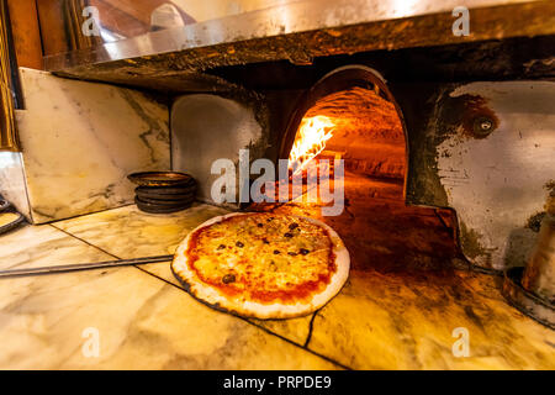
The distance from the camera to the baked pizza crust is 42.5cm.
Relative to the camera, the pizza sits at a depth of 53.1cm.
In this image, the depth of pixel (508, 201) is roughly 52.6cm.
